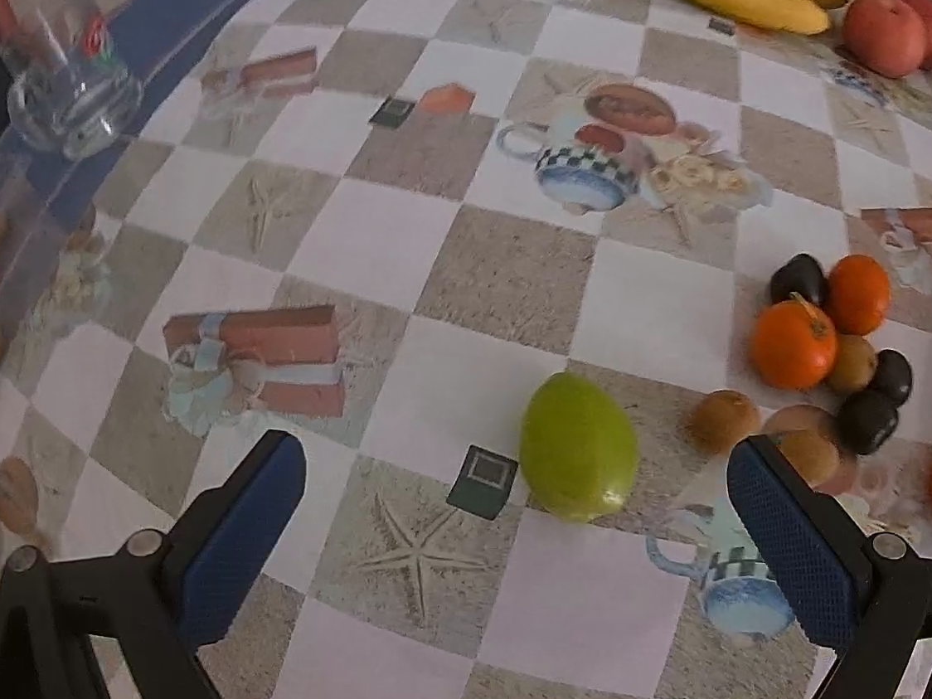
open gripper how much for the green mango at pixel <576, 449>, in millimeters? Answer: approx. 39 mm
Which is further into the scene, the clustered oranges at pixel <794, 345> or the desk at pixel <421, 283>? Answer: the desk
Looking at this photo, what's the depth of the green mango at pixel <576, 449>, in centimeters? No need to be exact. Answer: approx. 15 cm
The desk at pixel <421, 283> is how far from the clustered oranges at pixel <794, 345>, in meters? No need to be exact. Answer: approx. 0.15 m
